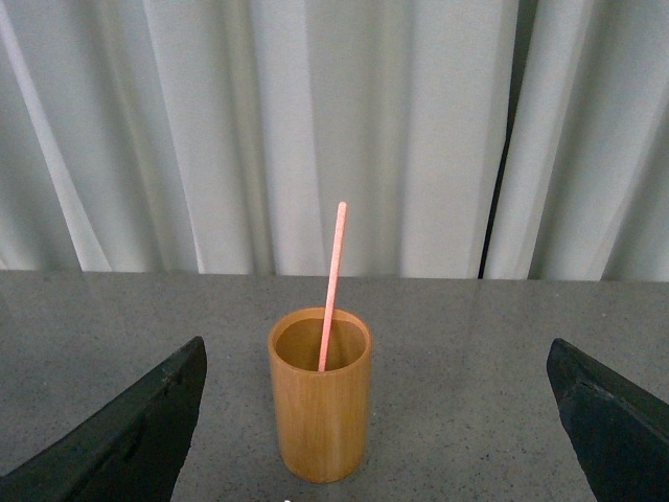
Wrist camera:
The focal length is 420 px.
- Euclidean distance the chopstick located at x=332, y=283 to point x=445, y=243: 31.4 cm.
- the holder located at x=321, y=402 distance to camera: 30.5 cm.
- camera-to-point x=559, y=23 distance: 45.8 cm.
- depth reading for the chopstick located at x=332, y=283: 35.0 cm.
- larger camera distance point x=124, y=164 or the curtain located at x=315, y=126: Point x=124, y=164.
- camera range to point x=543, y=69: 48.5 cm.
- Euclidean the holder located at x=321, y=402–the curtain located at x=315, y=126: 34.7 cm.
